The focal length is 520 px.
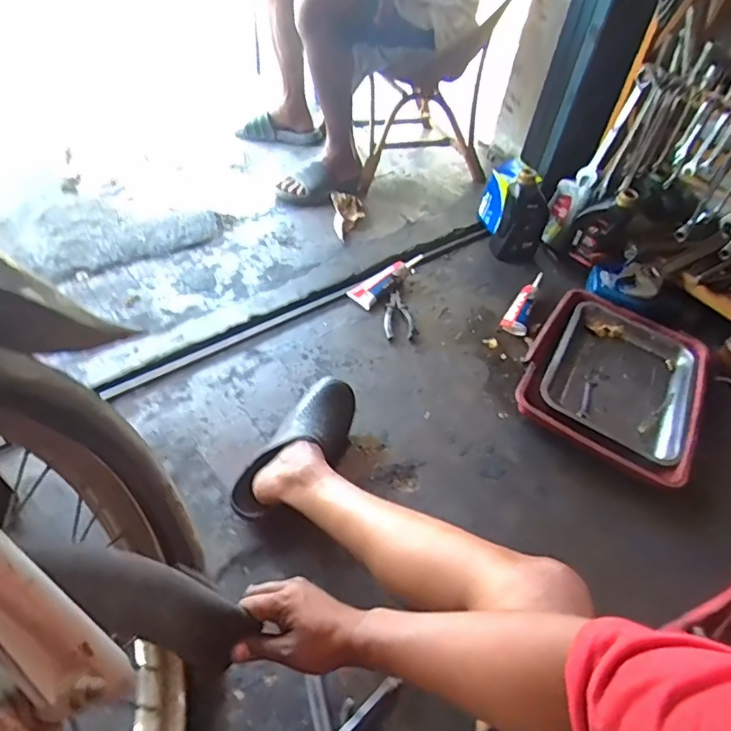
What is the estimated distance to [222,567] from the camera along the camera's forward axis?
0.768 m

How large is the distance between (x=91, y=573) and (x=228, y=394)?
0.580 m

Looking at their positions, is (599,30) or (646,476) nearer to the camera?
(646,476)

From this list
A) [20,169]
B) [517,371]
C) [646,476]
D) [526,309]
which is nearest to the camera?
[646,476]

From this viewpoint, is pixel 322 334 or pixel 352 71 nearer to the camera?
pixel 322 334

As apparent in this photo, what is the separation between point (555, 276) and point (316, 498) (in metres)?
0.875

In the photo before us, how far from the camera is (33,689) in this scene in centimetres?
31.5

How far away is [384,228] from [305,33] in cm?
48.0

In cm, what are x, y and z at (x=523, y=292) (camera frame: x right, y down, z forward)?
(37.5, -17.4, 124.8)

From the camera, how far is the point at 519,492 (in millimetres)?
902

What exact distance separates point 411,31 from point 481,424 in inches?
38.69

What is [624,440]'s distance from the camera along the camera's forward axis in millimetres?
1001

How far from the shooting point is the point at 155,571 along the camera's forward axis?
0.445m

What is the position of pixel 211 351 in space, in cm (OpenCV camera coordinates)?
(-30.9, -2.8, 105.0)

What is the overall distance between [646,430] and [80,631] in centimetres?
100.6

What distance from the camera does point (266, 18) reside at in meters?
2.119

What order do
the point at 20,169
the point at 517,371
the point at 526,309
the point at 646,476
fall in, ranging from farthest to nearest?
the point at 20,169
the point at 526,309
the point at 517,371
the point at 646,476

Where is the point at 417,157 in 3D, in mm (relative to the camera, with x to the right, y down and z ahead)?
(172, -683, 1727)

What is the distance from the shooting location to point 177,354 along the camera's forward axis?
3.390 feet

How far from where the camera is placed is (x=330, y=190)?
4.631 feet

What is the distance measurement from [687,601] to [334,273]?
927 mm

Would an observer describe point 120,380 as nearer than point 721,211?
Yes

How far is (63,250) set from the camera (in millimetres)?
1198
